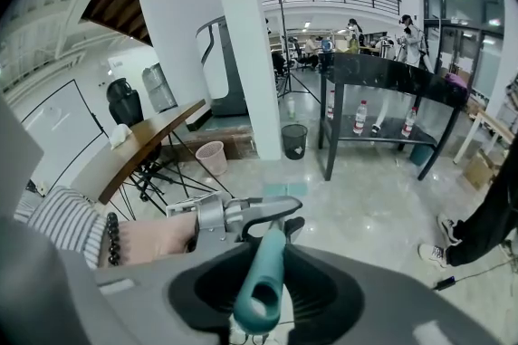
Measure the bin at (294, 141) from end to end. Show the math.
True span ~ 33.3 cm
Edge pixels: (294, 123), (294, 159)
Apparent span = 159 - 123 = 36 px
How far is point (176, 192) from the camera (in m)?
1.225
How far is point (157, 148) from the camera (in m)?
1.165
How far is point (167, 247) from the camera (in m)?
0.104
